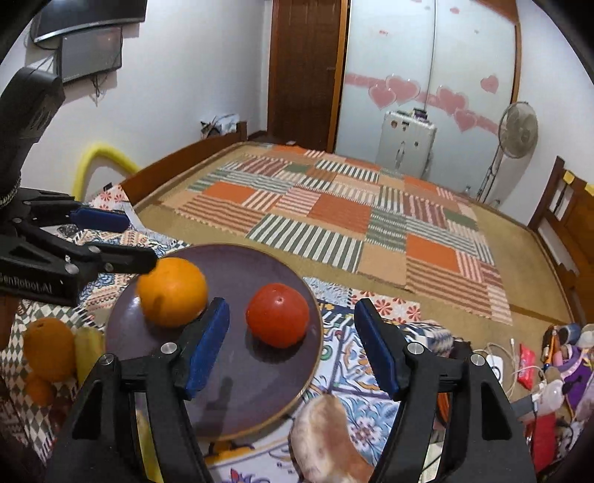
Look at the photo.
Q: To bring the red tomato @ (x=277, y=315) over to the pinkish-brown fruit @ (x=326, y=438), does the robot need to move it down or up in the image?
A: Down.
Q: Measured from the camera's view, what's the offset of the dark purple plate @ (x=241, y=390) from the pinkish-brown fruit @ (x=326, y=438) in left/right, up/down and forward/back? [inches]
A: Left by 2.4 inches; up by 0.8 inches; forward by 1.3 inches.
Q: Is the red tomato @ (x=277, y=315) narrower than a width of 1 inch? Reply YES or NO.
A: NO.
